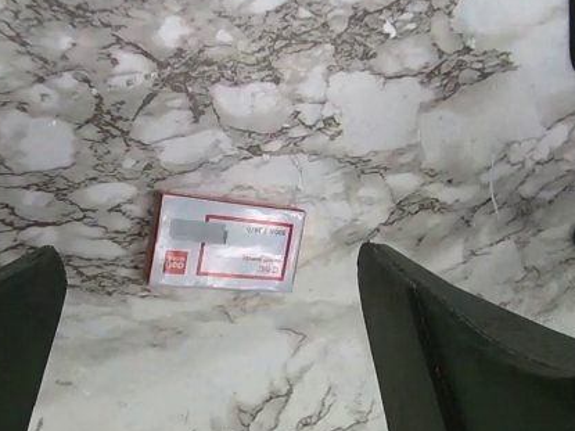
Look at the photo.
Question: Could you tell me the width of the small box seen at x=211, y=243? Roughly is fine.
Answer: About 4 cm, judging by the image.

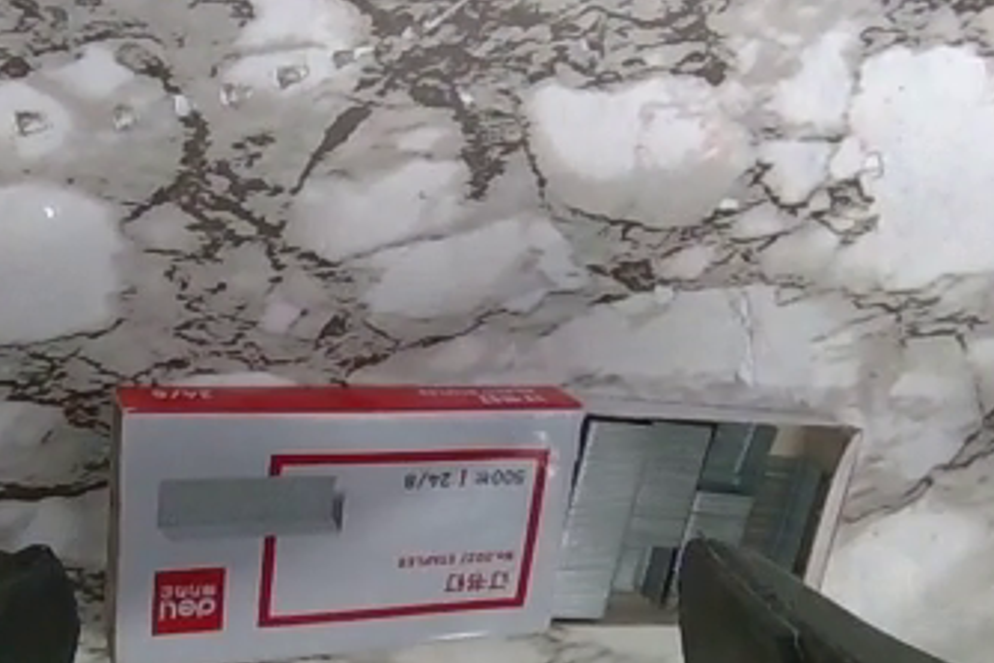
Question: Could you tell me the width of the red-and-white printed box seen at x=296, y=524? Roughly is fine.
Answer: About 4 cm, judging by the image.

